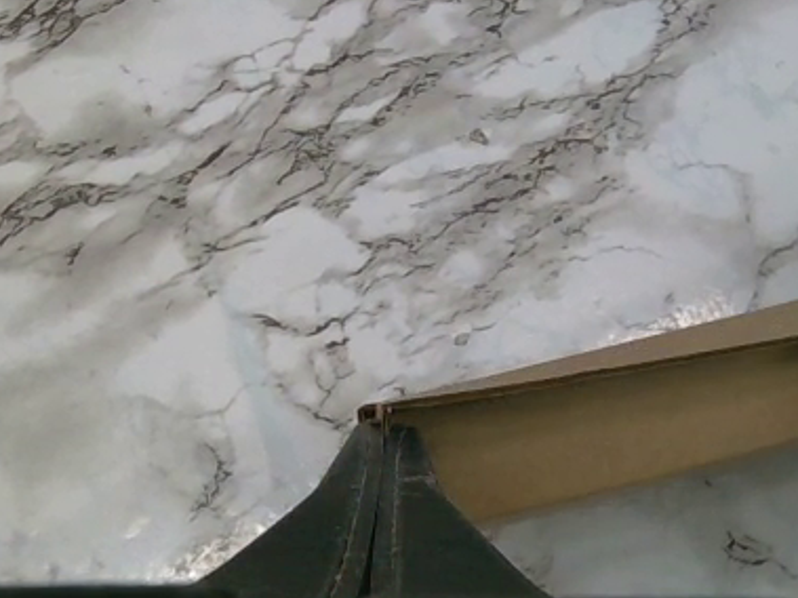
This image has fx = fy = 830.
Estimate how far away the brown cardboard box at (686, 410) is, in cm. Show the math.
Real size ≈ 2.6 cm
Opposite edges: (668, 334), (700, 465)
Apparent size = sqrt((700 - 668)^2 + (465 - 334)^2) = 135 px
Depth = focal length * real size / apparent size = 830 * 2.6 / 135 = 16.0 cm
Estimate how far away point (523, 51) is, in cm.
28.1
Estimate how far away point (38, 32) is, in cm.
27.3
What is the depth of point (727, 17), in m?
0.291
